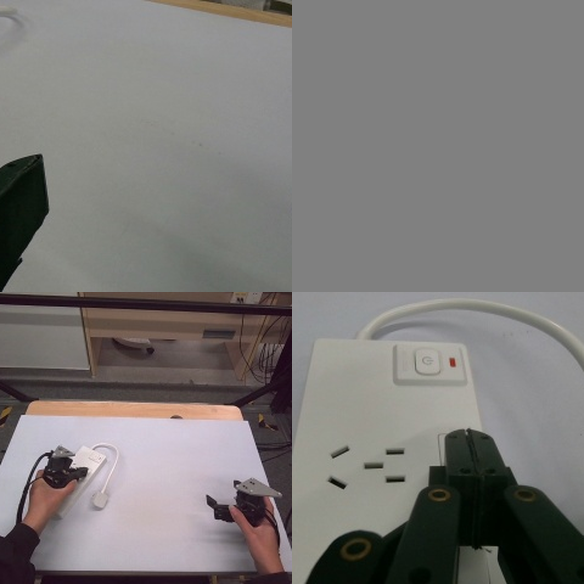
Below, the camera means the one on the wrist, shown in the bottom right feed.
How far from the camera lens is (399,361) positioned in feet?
0.449

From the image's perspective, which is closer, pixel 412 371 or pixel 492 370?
pixel 412 371

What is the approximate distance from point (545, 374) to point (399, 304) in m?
0.121

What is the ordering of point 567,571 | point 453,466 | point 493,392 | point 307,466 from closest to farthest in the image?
point 567,571, point 453,466, point 307,466, point 493,392

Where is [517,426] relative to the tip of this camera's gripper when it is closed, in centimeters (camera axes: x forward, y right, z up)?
(4.7, 3.7, 1.3)

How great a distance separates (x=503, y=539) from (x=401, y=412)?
7.4 centimetres

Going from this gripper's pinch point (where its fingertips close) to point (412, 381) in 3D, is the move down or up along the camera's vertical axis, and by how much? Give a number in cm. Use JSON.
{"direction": "up", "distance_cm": 3.5}

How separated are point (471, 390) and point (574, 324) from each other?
143mm

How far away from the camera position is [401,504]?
0.343ft

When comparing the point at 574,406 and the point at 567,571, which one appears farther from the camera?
the point at 574,406

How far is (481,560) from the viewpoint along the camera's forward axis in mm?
80

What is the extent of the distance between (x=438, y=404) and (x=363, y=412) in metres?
0.036

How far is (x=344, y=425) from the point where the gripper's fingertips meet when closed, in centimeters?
5.4

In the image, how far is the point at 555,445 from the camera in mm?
156

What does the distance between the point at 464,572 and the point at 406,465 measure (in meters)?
0.050

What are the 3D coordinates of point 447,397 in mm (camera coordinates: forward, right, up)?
(133, 5, 21)

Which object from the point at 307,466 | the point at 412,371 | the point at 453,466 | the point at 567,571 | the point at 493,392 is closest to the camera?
the point at 567,571

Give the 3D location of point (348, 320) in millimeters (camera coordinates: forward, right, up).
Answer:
(186, -63, 83)

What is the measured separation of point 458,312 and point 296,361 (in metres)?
0.124

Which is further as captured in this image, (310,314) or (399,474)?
(310,314)

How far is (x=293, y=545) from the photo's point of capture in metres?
0.093

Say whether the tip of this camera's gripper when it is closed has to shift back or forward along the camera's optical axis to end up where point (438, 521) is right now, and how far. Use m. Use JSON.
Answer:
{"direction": "back", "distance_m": 0.050}

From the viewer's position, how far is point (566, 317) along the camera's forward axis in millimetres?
221

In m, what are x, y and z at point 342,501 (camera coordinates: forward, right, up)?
(0.102, -0.037, -0.025)

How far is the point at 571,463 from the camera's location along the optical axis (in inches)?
5.96

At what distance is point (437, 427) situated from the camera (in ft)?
0.405

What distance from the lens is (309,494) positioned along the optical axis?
102mm
